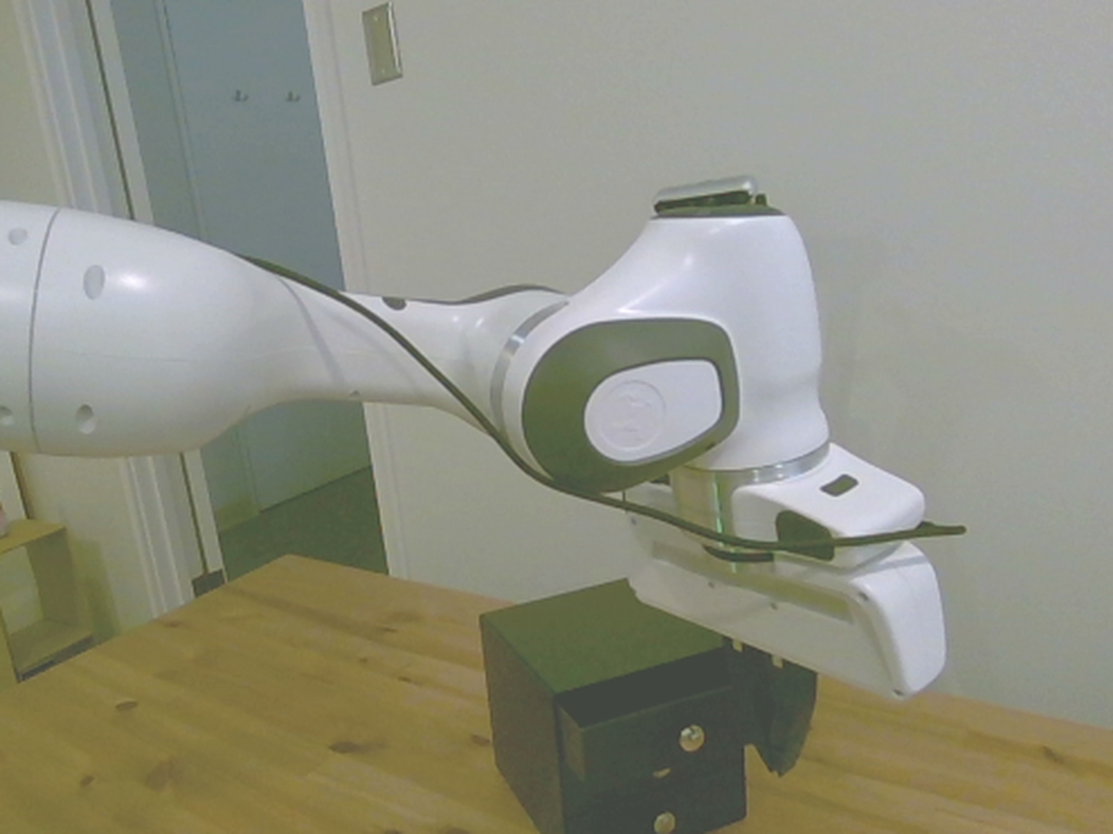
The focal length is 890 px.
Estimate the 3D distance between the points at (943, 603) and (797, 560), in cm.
7.2
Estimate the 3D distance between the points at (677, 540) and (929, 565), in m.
0.14
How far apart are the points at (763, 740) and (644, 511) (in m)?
0.16
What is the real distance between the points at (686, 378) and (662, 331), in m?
0.03
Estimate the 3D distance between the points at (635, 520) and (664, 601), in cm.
5.7
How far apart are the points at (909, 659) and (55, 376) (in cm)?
41.2
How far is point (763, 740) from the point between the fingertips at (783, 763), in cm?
2.4
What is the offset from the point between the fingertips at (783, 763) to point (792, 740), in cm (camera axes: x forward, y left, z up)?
-2.3, 0.4, 2.2
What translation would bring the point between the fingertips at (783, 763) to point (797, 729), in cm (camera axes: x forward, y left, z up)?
-2.4, 0.2, 2.9
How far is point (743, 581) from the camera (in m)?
0.51
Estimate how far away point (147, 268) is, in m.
0.36
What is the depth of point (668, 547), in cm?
55.9
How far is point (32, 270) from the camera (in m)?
0.34
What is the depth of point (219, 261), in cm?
38.8
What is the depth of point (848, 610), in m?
0.46
